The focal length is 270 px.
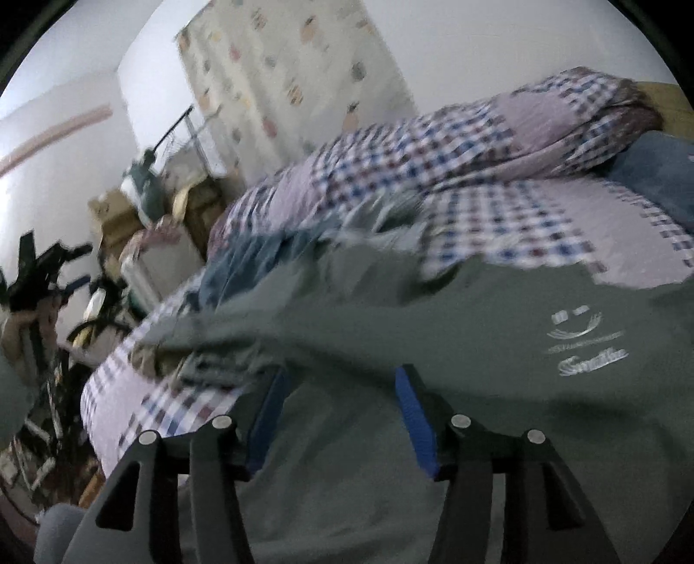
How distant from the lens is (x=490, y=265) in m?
0.31

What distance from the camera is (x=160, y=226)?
1172mm

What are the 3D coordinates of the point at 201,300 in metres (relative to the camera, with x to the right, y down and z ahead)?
(-0.275, -0.002, 0.473)

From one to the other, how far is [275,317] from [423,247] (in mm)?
285

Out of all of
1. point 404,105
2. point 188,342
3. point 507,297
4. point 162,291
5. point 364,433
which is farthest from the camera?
point 162,291

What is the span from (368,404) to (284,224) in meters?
0.80

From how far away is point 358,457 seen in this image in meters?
0.18

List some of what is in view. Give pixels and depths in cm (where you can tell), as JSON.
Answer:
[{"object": "bicycle", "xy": [100, 321]}, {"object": "blue pillow", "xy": [654, 173]}, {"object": "grey-green T-shirt", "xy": [433, 329], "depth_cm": 26.2}]

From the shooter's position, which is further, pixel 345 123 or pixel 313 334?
pixel 345 123

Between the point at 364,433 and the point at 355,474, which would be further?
the point at 364,433

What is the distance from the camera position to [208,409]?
11.39 inches

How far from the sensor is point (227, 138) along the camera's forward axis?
1323 mm

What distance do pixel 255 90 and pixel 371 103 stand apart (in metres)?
0.67

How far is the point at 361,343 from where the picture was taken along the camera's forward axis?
26.6 cm

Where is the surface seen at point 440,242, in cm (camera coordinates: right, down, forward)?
(17.4, -10.4, 44.6)

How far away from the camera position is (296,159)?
129.6 cm

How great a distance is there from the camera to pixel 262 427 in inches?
2.85

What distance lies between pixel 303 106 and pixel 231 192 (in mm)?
747
